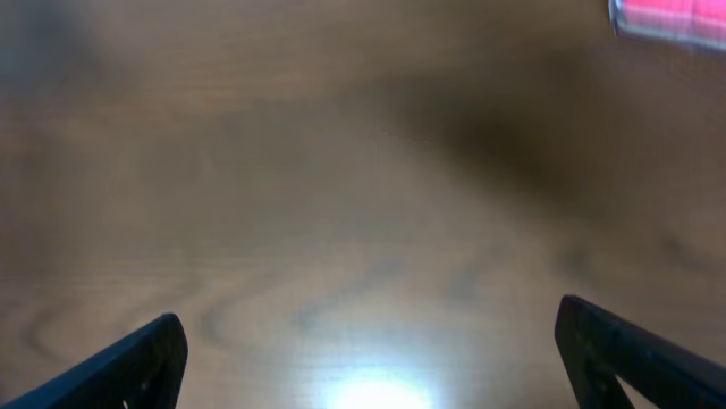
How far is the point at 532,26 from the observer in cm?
34.3

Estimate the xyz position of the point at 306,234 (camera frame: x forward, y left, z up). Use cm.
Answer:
(34.8, 5.0, -3.0)

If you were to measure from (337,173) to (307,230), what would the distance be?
0.061 metres

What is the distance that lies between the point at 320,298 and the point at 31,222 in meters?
0.350

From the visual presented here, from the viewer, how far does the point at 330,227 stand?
0.345m

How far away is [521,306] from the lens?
0.994 feet

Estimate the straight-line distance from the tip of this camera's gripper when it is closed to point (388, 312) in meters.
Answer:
0.237

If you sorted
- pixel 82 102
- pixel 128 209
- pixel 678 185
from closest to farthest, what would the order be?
pixel 678 185
pixel 128 209
pixel 82 102

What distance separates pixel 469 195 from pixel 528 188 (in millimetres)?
50

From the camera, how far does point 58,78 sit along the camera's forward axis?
1.450 ft

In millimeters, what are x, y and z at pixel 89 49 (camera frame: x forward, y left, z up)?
(441, 328, 186)

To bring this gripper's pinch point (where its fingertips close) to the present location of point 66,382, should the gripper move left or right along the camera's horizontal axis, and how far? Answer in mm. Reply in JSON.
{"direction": "left", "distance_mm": 47}

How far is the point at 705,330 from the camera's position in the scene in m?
0.276

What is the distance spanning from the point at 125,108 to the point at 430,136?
343 millimetres

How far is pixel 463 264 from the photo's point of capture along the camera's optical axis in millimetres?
317

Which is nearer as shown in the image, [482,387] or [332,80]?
[482,387]

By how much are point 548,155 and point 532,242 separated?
0.078 metres

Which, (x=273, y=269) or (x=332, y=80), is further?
(x=332, y=80)

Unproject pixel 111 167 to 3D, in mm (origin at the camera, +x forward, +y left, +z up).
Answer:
(404, 275, 39)

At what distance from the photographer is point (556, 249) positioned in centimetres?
30.6

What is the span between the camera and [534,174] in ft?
1.047

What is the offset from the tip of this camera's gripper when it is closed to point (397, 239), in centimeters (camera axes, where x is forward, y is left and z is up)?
(23.7, -3.4, 0.2)

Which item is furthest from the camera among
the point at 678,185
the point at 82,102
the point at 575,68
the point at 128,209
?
the point at 82,102

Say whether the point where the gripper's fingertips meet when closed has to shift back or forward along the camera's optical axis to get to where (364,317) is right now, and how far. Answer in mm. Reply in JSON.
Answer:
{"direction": "forward", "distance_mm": 230}

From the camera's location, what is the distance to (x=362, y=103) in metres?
0.361

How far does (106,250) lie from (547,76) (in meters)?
0.473

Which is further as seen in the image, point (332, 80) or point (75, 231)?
point (75, 231)
